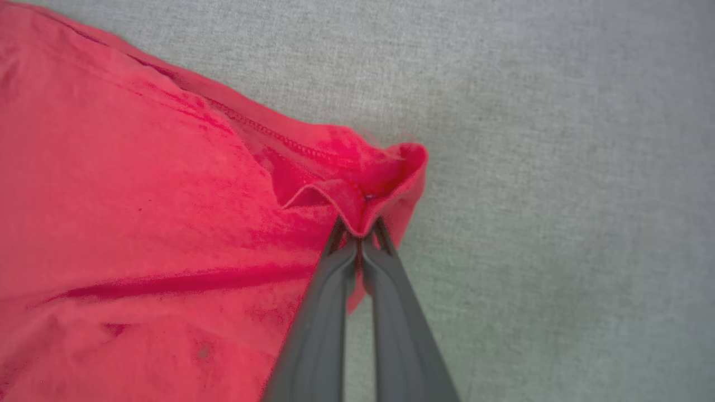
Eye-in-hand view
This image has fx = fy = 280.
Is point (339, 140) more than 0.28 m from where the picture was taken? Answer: no
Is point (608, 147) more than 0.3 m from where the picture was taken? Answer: no
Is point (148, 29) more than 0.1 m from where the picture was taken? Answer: yes
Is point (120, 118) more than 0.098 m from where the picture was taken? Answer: yes
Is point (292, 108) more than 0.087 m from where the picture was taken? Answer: yes
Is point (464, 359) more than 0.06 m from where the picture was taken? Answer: yes
